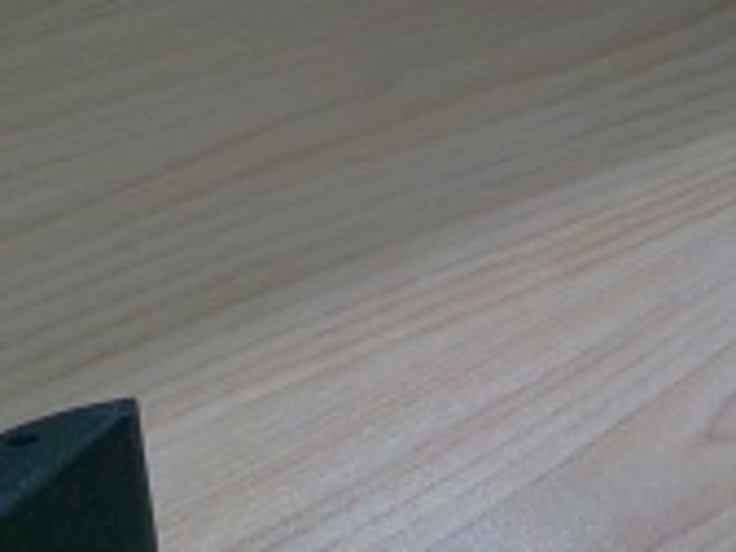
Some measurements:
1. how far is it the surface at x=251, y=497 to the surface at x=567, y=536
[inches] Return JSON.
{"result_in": 2.5}
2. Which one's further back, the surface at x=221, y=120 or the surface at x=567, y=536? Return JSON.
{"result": "surface at x=221, y=120"}
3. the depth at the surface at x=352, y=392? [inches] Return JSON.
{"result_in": 8.3}
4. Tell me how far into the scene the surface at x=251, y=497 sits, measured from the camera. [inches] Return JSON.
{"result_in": 7.5}
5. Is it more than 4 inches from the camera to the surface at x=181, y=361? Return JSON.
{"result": true}
